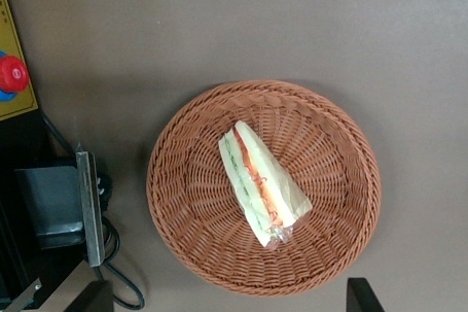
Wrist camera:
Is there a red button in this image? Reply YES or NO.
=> YES
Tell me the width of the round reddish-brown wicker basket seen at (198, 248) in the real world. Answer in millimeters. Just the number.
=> 291
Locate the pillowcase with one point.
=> Not visible
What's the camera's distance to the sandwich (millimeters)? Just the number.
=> 450
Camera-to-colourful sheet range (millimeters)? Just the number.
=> Not in frame
